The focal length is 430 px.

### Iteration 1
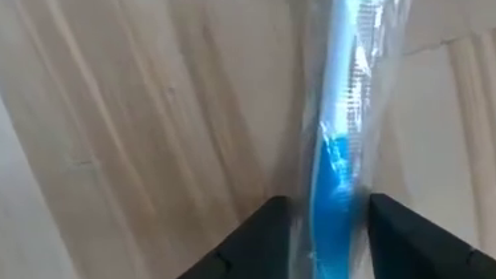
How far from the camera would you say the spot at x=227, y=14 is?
9.2 centimeters
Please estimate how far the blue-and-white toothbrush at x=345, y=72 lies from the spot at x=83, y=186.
6.3 centimeters
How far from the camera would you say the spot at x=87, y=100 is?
9.7 centimeters
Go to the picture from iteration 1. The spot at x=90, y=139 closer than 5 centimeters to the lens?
nope

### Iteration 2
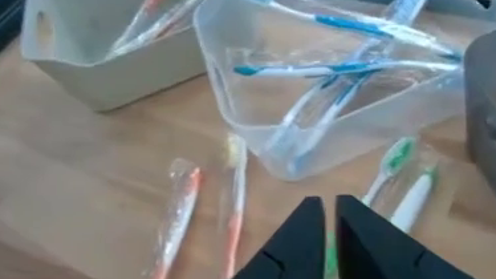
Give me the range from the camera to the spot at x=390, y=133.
30.1 centimeters
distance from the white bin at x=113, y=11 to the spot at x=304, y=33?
20.7 centimeters
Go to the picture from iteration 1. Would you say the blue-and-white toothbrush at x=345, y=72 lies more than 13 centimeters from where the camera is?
nope

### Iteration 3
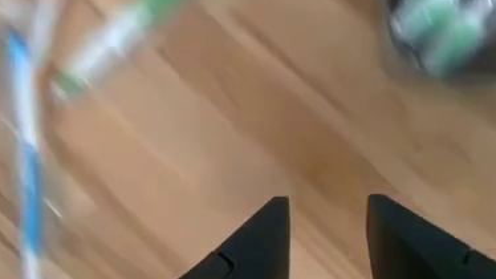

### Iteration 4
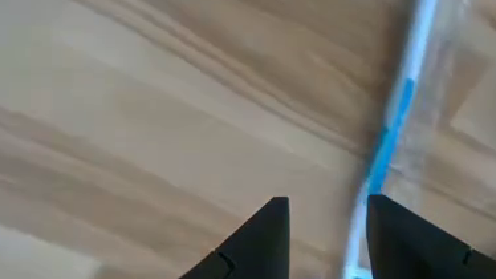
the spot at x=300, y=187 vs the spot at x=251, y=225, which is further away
the spot at x=300, y=187
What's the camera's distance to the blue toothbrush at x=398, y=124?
18.1 centimeters
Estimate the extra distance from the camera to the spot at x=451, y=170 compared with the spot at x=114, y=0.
2.5 centimeters
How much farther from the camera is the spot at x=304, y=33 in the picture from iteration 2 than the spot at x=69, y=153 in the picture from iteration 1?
29.2 centimeters
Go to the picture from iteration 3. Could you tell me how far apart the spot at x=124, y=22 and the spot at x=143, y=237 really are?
12.2 centimeters

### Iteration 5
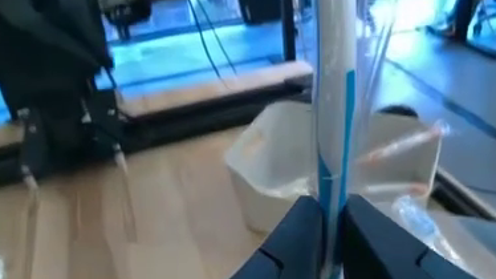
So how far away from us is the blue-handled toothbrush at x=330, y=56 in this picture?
8.4 centimeters
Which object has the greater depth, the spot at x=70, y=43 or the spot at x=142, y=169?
the spot at x=142, y=169
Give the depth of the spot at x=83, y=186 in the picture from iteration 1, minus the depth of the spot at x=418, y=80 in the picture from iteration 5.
-255.1 centimeters
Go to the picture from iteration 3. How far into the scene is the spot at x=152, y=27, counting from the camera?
24.9 centimeters
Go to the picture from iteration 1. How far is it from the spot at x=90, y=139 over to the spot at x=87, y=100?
0.9 centimeters
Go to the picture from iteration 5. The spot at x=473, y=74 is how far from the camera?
261.8 centimeters
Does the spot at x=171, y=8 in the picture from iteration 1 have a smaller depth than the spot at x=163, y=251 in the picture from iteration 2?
yep
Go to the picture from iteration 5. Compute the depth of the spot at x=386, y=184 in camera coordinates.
42.7 centimeters
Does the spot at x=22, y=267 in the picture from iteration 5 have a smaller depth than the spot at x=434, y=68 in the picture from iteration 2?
nope
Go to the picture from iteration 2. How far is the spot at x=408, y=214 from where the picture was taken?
26.1 centimeters
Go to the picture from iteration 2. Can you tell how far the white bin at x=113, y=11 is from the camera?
46.2 centimeters
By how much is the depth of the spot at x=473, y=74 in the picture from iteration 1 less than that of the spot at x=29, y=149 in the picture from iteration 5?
47.7 centimeters
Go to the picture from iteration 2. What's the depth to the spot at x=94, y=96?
39.1 centimeters
